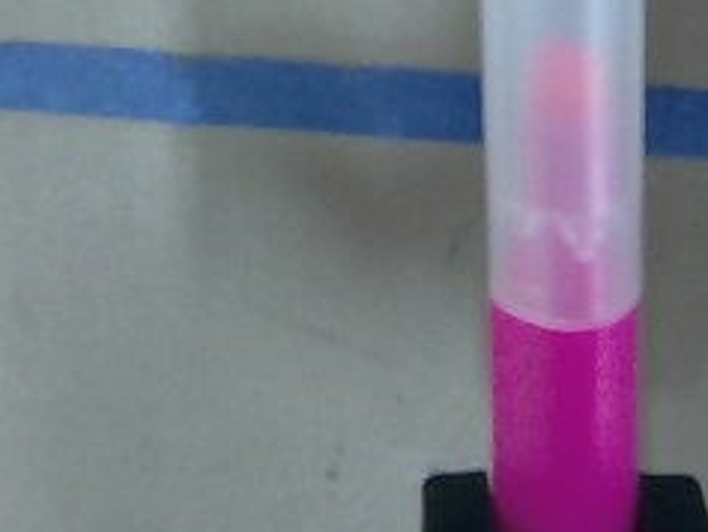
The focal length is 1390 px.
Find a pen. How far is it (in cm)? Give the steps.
Position in the image: (560, 1)
Endpoints: (494, 357), (634, 357)
Size in the image = 634 - 494 = 140 px
Actual size: about 1.4 cm
Distance from the camera = focal length * actual size / size in the image = 1390 * 1.4 / 140 = 13.9 cm
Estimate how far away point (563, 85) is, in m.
0.134
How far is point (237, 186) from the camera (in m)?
0.193
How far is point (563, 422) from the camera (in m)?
0.137
